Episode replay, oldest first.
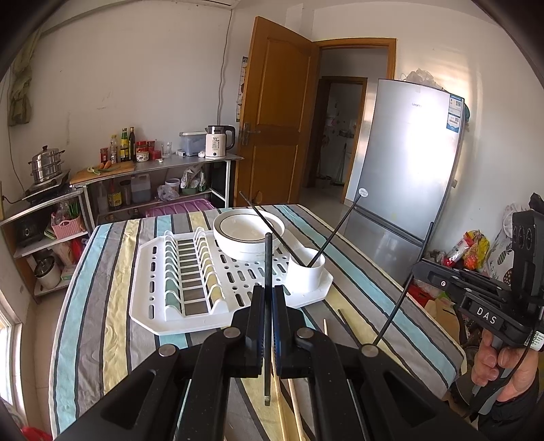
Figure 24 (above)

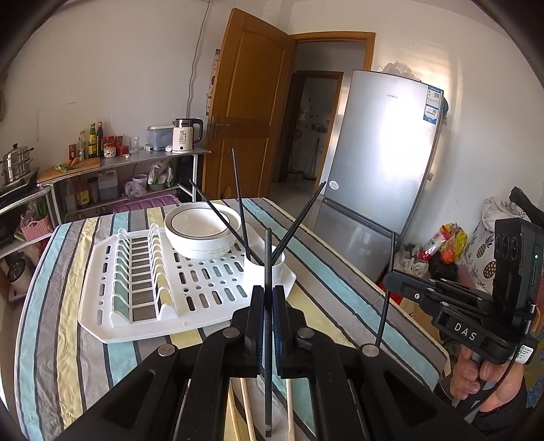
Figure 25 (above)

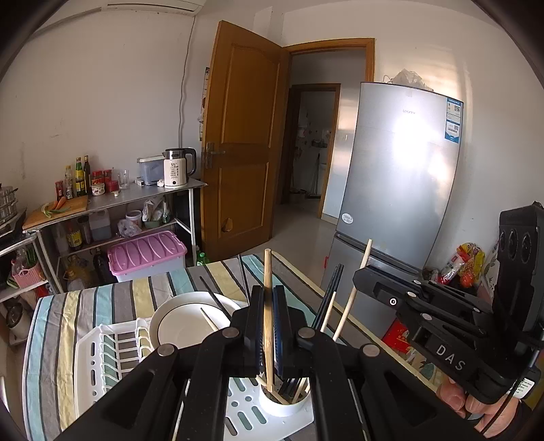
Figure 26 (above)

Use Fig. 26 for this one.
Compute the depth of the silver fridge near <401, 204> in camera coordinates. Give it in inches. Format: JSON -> {"result_in": 29}
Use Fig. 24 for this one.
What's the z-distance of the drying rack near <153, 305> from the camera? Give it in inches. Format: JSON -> {"result_in": 12}
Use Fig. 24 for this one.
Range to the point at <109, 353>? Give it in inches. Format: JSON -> {"result_in": 8}
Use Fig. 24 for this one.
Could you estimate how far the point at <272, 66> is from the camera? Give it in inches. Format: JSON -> {"result_in": 50}
